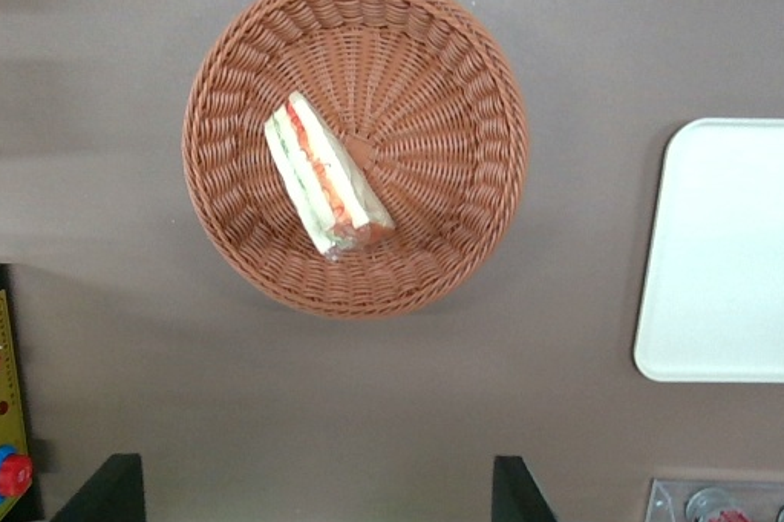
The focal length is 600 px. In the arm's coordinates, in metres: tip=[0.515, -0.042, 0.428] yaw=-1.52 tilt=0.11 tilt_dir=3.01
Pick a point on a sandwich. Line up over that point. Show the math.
Sandwich: pixel (340, 212)
Spot straight below the gripper: (356, 235)
Gap right in the image ≈ -0.012 m
Gap up in the image ≈ 0.017 m
Image right, in the arm's axes = (cos(yaw), sin(yaw)) = (cos(-1.52), sin(-1.52)) = (0.051, -0.999)
Image up, in the arm's axes = (-sin(yaw), cos(yaw)) = (0.999, 0.051)
Move = gap right × image right + gap up × image up = -0.012 × (0.051, -0.999) + 0.017 × (0.999, 0.051) = (0.016, 0.013) m
Goal = tip + move = (0.515, -0.042) + (0.016, 0.013) = (0.531, -0.029) m
Distance to move = √(0.016² + 0.013²) = 0.021 m
Already lined up (within 0.02 m)? 0.021 ≥ 0.02, so no
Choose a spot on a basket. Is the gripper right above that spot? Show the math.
Basket: pixel (409, 78)
Spot straight below the gripper: (356, 235)
Gap right in the image ≈ 0.045 m
Gap up in the image ≈ 0.117 m
Image right, in the arm's axes = (cos(yaw), sin(yaw)) = (cos(-1.52), sin(-1.52)) = (0.051, -0.999)
Image up, in the arm's axes = (-sin(yaw), cos(yaw)) = (0.999, 0.051)
Move = gap right × image right + gap up × image up = 0.045 × (0.051, -0.999) + 0.117 × (0.999, 0.051) = (0.119, -0.039) m
Goal = tip + move = (0.515, -0.042) + (0.119, -0.039) = (0.634, -0.081) m
Distance to move = √(0.119² + (-0.039)²) = 0.125 m
Lined up (within 0.02 m)? 0.125 ≥ 0.02, so no
